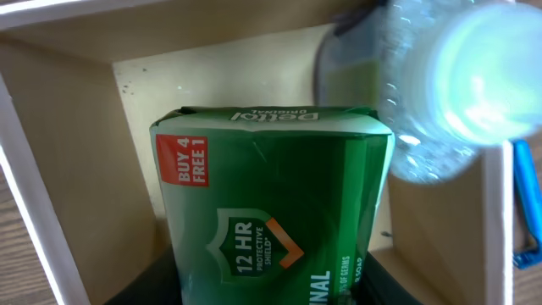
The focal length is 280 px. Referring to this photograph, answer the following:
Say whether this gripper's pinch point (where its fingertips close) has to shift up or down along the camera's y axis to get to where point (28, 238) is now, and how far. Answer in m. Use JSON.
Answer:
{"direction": "down", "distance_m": 0.029}

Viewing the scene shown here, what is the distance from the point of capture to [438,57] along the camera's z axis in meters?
0.08

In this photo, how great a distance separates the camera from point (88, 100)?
0.15 metres

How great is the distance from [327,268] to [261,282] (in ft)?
0.05

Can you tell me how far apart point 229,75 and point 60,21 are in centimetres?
10.6

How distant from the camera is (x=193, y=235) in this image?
0.06 m

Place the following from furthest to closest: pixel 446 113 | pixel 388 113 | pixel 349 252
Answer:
pixel 388 113, pixel 446 113, pixel 349 252

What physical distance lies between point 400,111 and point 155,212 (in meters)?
0.18

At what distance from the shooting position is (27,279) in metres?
0.21

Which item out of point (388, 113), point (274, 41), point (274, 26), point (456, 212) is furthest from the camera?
point (274, 41)

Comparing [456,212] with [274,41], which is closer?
[456,212]

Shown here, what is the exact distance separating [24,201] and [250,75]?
140 millimetres

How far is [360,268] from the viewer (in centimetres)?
6.3

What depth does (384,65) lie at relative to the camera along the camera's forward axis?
9.9cm

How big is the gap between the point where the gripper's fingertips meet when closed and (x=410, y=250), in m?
0.15

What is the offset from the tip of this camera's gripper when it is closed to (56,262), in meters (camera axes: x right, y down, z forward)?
(-0.081, 0.008, 0.009)

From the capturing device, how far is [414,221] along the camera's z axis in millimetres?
183

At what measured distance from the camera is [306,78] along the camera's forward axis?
0.20m

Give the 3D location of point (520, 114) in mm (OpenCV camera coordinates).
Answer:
(72, -11, 78)

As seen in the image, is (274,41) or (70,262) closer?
(70,262)

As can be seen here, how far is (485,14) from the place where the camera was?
7.3cm

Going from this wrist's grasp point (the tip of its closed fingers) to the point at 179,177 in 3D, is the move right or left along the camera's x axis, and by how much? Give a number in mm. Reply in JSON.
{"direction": "left", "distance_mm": 18}

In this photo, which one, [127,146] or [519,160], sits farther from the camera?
[519,160]

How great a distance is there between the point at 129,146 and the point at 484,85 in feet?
0.63

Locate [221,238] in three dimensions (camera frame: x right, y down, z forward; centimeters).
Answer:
(-1.1, 1.9, 6.1)

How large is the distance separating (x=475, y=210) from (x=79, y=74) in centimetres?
20.5

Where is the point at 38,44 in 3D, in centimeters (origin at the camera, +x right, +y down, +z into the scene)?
(-9.5, -4.4, 11.1)
